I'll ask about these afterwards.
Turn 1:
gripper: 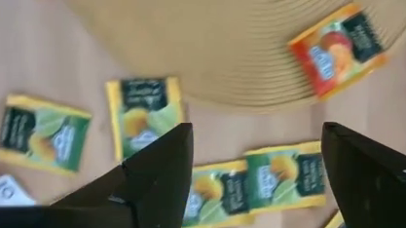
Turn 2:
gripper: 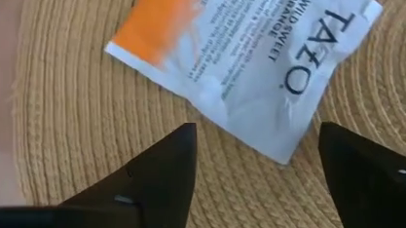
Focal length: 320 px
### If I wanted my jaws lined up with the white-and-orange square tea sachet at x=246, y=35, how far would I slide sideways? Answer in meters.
Left: 0.006 m.

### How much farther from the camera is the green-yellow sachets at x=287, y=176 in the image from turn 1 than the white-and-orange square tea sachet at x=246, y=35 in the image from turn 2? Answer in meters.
0.192 m.

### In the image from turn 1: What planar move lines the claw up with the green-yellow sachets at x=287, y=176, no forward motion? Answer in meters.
Right: 0.041 m, down: 0.135 m.

